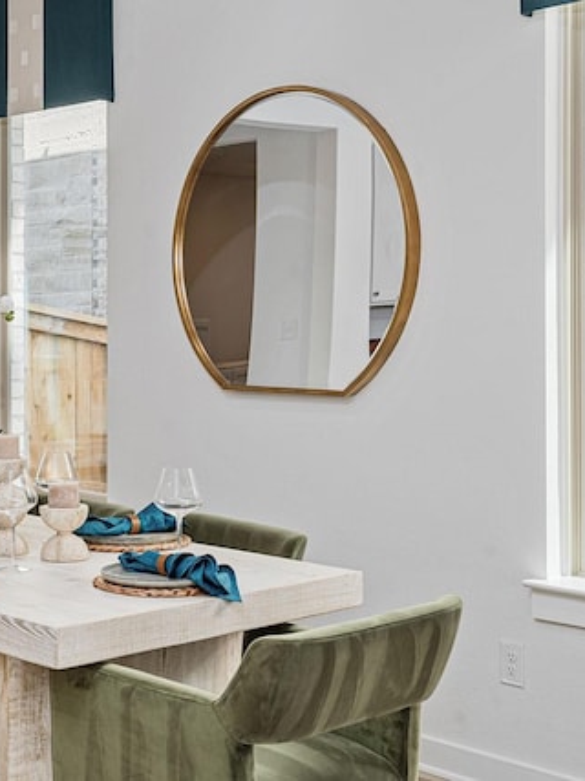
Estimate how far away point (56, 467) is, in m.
2.902
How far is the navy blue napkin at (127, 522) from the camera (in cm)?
304.9
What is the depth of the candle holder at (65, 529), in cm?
287.5
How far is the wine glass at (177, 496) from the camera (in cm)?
286.3
